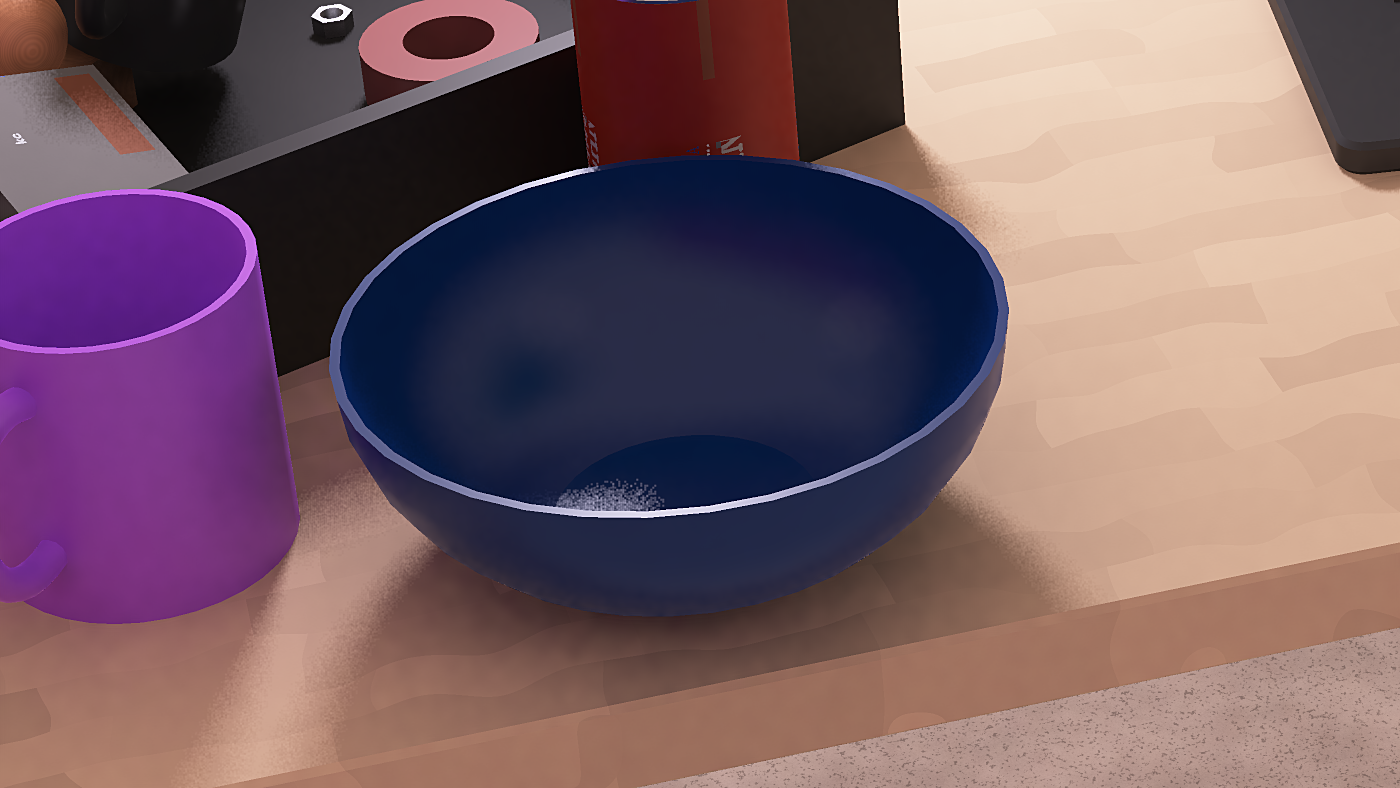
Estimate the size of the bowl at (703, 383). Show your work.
True size ≈ 18.4 cm
Endpoints: (342, 416), (1003, 356)
Size in the image = √((1003 - 342)² + (416 - 356)²) = 664 px
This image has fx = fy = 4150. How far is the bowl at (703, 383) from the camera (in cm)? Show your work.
Depth = focal length · true size / size in the image = 4150 · 18.4 / 664 = 115.0 cm
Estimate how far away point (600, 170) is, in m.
1.256
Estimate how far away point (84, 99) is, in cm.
136.1
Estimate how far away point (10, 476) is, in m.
1.179
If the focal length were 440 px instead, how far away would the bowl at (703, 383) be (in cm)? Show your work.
Depth = focal length · true size / size in the image = 440 · 18.4 / 664 = 12.2 cm
